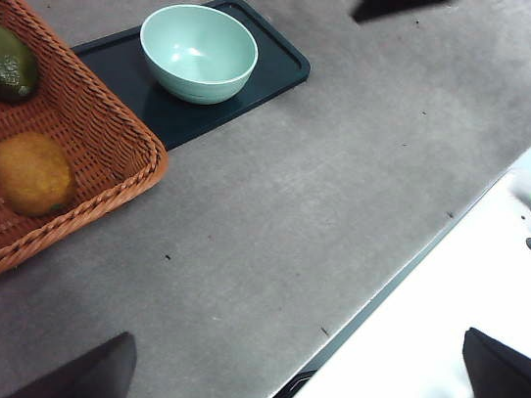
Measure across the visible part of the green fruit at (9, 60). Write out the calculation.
True span ~ 6.4 cm
Edge pixels: (9, 30), (9, 102)
Apparent span = 102 - 30 = 72 px
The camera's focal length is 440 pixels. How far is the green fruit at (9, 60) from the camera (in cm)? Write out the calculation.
Distance = focal length * true span / apparent span = 440 * 6.4 / 72 = 39.1 cm
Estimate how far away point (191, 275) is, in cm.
40.2
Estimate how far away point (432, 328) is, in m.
0.438
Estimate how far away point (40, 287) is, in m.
0.363
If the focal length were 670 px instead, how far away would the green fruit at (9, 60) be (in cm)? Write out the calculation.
Distance = focal length * true span / apparent span = 670 * 6.4 / 72 = 59.6 cm
